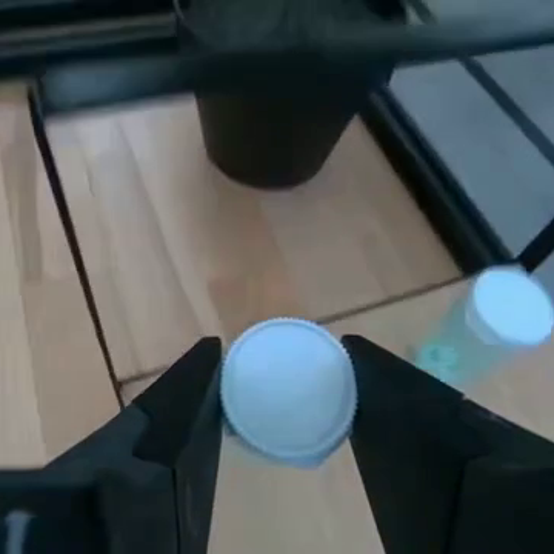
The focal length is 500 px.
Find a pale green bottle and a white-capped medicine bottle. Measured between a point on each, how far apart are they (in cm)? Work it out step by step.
Pale green bottle: at (488, 327), depth ≈ 15.7 cm
White-capped medicine bottle: at (288, 390), depth ≈ 9.4 cm
Gap across the image ≈ 6.9 cm
Depth gap = 15.7 - 9.4 = 6.3 cm
Distance = √(gap across the image² + depth gap²) = √(6.9² + 6.3²) = 9.3 cm
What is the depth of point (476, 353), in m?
0.172
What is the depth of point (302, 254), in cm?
29.3
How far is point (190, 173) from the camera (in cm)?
31.9
